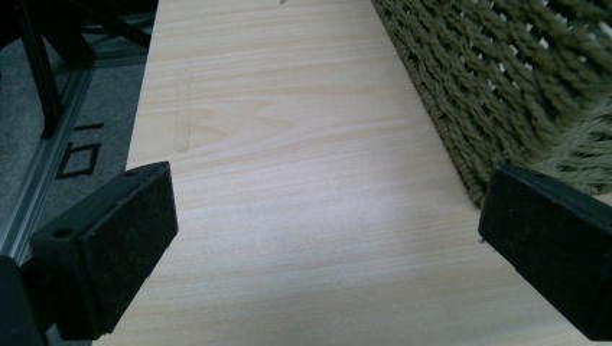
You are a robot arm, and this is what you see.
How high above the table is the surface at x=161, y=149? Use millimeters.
0mm

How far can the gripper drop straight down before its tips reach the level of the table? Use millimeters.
53mm

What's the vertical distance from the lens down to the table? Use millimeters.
149mm

